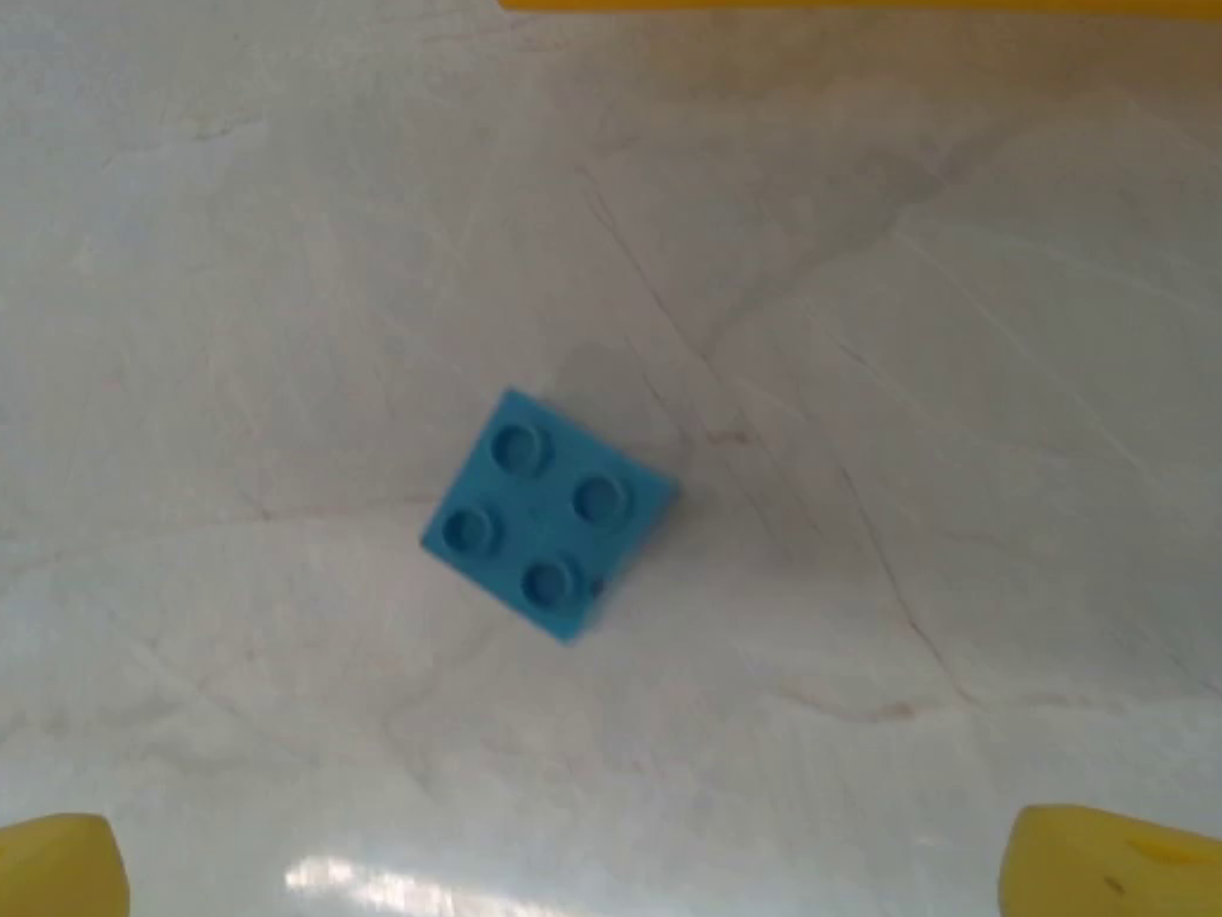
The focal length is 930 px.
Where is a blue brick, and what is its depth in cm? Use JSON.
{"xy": [547, 511], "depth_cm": 15.4}
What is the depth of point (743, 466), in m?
0.16
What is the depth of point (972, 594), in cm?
15.4
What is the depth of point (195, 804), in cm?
19.5
